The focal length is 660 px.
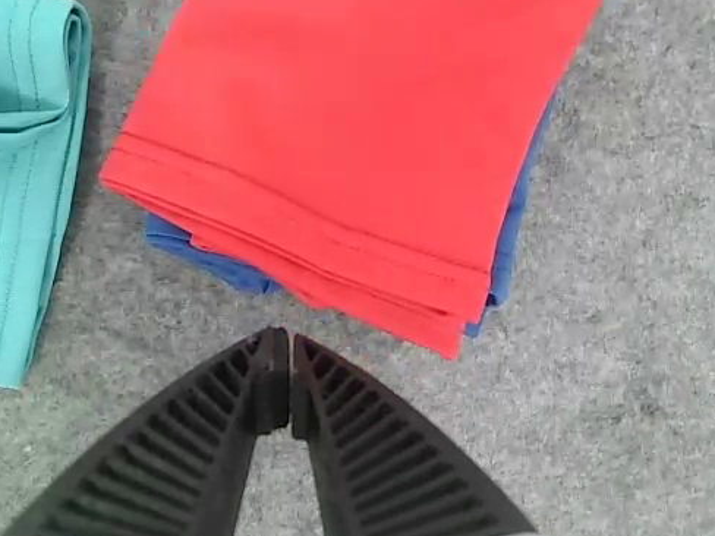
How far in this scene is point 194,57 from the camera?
0.725 feet

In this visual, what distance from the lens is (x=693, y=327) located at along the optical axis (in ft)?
1.08

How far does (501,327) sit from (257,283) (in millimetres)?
116

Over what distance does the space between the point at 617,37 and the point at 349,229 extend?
17.1 cm

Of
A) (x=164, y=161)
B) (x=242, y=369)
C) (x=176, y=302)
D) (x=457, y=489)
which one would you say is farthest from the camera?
(x=176, y=302)

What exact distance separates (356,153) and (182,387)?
0.13 meters

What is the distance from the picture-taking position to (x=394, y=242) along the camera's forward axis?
224 millimetres

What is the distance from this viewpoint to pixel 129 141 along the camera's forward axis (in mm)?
218

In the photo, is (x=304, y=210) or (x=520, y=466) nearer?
(x=304, y=210)

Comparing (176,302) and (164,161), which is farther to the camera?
(176,302)

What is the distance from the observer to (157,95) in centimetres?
22.0

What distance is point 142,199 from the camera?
0.22m

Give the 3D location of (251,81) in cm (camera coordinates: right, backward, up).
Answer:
(-3.6, -22.2, 6.3)

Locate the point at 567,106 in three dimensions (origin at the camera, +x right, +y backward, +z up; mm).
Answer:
(94, -303, 73)

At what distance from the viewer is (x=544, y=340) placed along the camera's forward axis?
312 millimetres

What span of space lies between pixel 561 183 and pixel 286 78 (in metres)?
0.14

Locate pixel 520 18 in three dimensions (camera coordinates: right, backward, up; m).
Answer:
(0.058, -0.237, 0.089)

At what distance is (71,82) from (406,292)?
0.14 m

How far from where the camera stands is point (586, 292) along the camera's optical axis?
31.5cm

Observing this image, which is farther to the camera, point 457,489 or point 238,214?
point 238,214

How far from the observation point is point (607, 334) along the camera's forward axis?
1.048ft

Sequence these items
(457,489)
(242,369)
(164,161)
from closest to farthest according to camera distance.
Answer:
(457,489)
(242,369)
(164,161)

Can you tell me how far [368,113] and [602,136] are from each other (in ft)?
0.44
